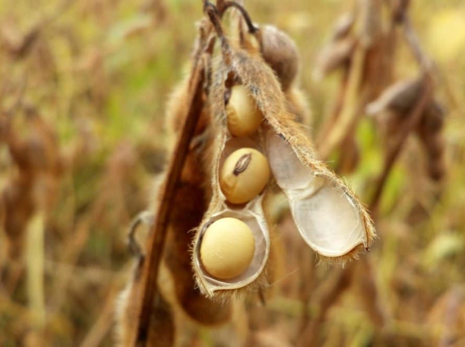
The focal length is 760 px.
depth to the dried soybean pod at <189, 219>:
0.124 m
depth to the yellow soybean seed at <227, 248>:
0.097 m
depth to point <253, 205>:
0.107 m
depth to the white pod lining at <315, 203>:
0.105 m
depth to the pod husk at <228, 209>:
0.106 m
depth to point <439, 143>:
0.182 m
